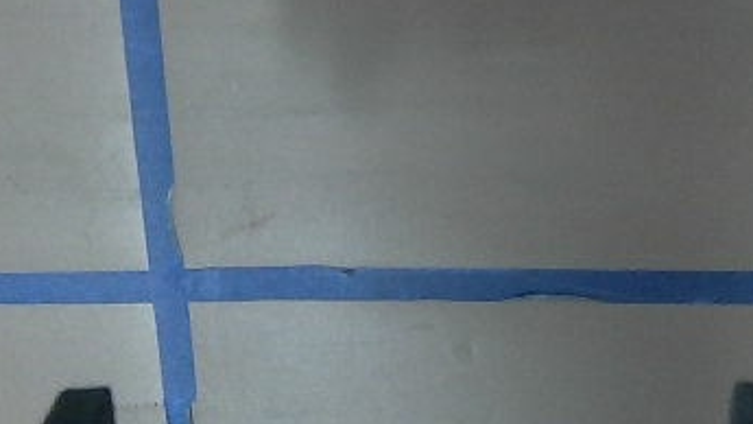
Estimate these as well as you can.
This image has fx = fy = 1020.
Counting only the direction the gripper points, the blue tape grid at [166, 287] is ahead of the jaw tips by twelve centimetres.
The side of the gripper that the blue tape grid at [166, 287] is on is the left.
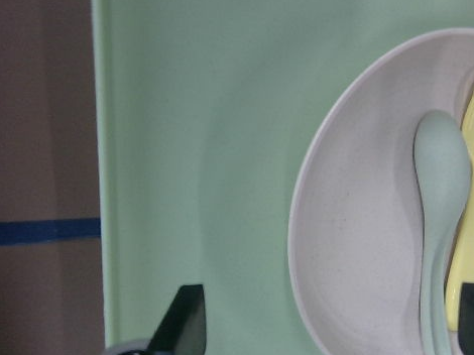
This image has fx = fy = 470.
Counting only the direction the gripper points, the spoon is ahead of the jaw tips by ten centimetres.
The side of the gripper that the spoon is on is the right.
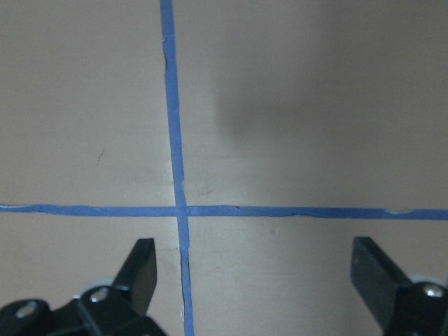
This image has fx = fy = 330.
Counting only the direction the gripper points, the blue tape grid at [180, 211] is ahead of the jaw tips by thirteen centimetres.
The side of the gripper that the blue tape grid at [180, 211] is on is the left.
